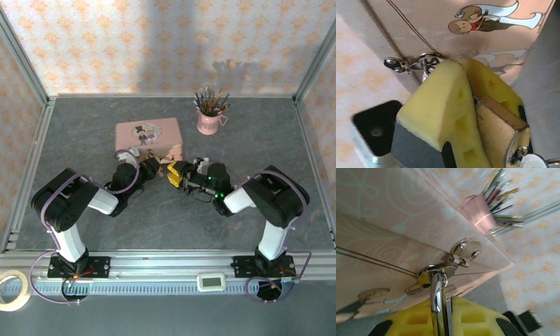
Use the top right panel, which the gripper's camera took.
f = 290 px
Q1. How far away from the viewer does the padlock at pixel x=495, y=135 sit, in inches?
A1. 5 in

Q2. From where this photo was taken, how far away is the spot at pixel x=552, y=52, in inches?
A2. 10 in

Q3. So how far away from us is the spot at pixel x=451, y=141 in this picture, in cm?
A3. 12 cm

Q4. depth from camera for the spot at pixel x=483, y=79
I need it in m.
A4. 0.13 m

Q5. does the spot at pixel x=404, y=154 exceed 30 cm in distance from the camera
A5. Nope

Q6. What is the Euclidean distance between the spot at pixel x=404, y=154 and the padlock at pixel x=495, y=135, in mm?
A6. 52 mm

